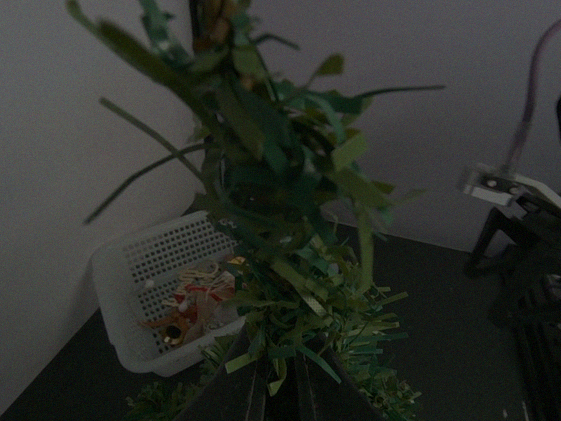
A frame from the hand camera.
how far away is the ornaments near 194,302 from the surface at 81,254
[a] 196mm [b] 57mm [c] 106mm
a
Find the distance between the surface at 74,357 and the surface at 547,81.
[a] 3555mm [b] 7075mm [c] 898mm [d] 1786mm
c
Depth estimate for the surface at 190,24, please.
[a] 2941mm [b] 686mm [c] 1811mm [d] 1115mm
b
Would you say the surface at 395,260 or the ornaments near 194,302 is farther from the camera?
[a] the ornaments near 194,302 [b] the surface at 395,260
b
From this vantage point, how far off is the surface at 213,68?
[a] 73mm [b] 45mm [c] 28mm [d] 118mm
a
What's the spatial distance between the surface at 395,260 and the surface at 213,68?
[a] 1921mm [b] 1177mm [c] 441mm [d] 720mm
d
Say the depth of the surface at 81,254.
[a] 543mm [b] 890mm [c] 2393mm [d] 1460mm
a
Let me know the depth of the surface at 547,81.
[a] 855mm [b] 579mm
b
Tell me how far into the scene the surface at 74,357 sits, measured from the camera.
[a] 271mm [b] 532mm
b
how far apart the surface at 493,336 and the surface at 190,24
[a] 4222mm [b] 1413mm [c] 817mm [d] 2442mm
c
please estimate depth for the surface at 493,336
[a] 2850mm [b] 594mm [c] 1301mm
b
